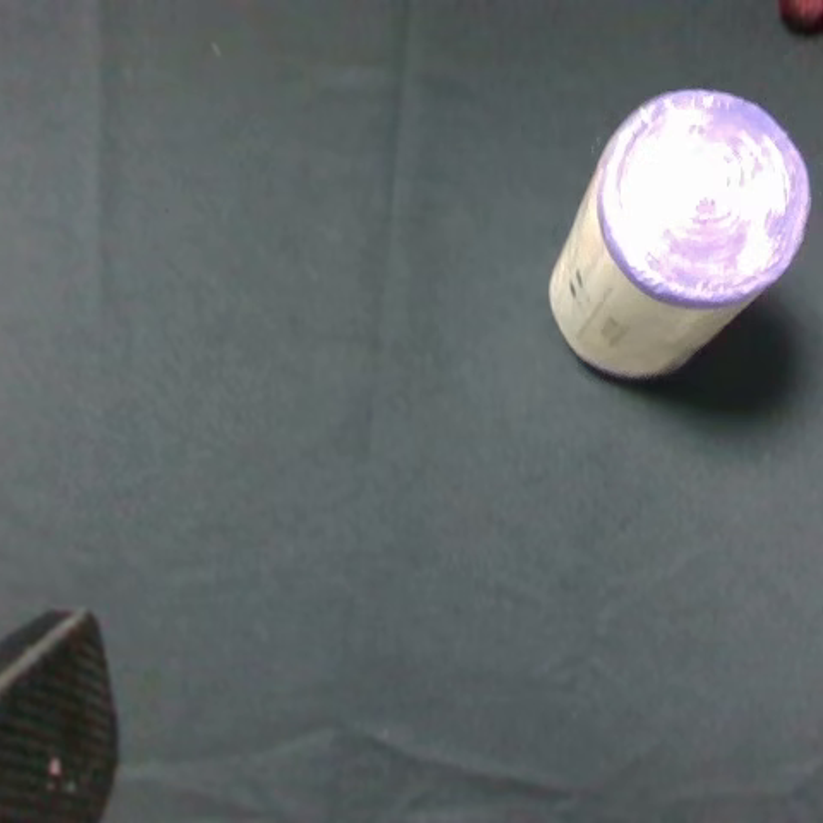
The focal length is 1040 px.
Question: Distance the end effector must still advance to draw even with the container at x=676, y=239? (in cm) Number only.
Answer: 19.3

Question: Find the gripper displacement, left-right and up-down in the camera view, that aligns it with the container. (in cm) Number only. Count right and up as positive.
Answer: [+4.7, +0.6]

